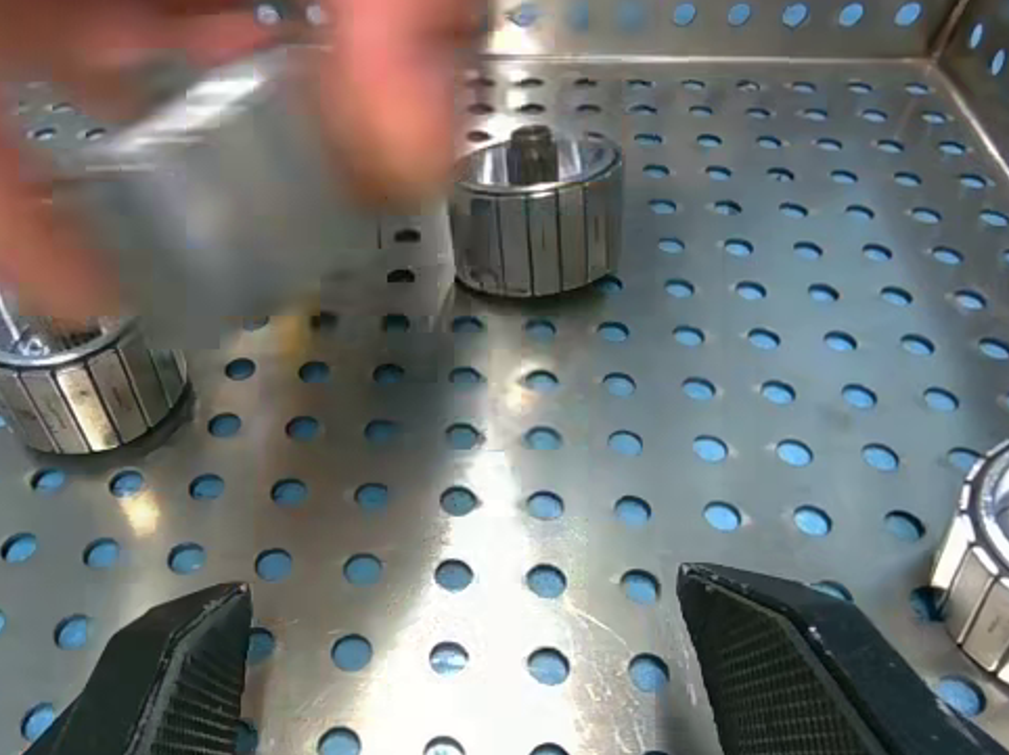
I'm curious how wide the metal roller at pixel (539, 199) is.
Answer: Probably around 1.4 inches.
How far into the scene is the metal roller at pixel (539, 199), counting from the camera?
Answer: Depth: 6.5 inches.
